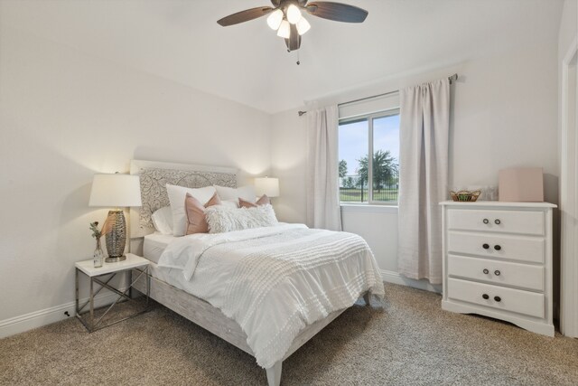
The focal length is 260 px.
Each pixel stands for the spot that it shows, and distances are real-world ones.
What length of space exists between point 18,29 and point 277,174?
322cm

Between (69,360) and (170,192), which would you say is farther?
(170,192)

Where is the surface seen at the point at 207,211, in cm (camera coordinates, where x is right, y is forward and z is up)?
(-80, 256, -19)

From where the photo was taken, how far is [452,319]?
7.45ft

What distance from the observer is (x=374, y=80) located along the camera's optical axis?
3287 millimetres

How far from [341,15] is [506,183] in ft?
6.67

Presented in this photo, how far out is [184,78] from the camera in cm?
321

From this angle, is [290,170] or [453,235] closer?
[453,235]

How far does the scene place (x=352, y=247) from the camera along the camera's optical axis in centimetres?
220

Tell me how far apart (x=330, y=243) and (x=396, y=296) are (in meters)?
1.28

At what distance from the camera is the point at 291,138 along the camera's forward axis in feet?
13.9

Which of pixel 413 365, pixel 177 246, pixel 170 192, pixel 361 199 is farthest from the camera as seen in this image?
pixel 361 199

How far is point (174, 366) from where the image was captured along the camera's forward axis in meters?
1.67

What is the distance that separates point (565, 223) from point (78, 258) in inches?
162

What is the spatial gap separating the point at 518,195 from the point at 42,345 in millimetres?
3991

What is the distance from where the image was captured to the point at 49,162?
2.28 meters

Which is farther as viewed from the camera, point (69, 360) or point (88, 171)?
point (88, 171)

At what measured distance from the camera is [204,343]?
1.94 metres

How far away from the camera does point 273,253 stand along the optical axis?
5.66 feet

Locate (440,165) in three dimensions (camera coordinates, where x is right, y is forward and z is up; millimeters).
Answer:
(1623, 2795, 291)

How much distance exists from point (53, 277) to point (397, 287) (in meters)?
3.47

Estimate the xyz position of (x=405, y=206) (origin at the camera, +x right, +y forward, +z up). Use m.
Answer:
(1.35, 3.02, -0.16)

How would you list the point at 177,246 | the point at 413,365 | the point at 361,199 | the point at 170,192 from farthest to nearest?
the point at 361,199 → the point at 170,192 → the point at 177,246 → the point at 413,365
